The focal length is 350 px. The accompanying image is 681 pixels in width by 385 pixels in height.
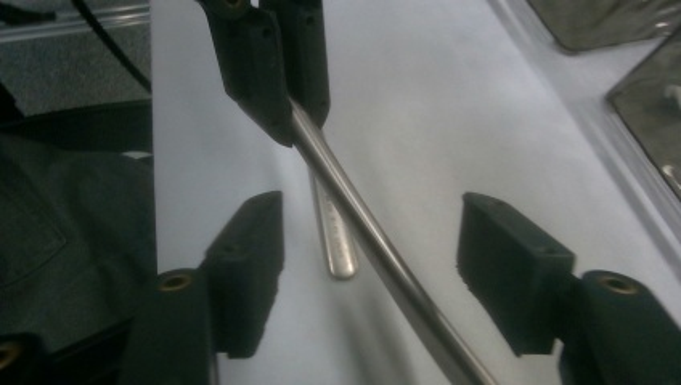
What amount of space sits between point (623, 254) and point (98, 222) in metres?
0.280

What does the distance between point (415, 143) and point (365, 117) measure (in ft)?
0.097

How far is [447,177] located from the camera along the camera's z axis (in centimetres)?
17.4

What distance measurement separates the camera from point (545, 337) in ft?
0.233

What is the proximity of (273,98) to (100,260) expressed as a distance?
15.4 centimetres

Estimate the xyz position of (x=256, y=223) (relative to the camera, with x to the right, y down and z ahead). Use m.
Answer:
(-0.019, 0.007, 0.079)

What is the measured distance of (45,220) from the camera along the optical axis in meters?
0.197

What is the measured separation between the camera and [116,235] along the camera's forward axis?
20.4 cm

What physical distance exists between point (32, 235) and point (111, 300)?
6.2 cm

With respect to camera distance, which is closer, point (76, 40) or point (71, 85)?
point (71, 85)

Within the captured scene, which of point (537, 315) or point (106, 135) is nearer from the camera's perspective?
point (537, 315)

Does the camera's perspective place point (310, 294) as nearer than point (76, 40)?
Yes

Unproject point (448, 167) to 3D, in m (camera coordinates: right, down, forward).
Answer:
(0.055, -0.013, 0.177)

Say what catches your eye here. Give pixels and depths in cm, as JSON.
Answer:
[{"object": "slim steel utensil handle", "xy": [354, 210], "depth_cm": 10.8}]

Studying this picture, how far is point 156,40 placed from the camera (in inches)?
7.96

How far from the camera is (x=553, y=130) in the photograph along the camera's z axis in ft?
0.626

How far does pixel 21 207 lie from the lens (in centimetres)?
19.9

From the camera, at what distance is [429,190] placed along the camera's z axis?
0.170m
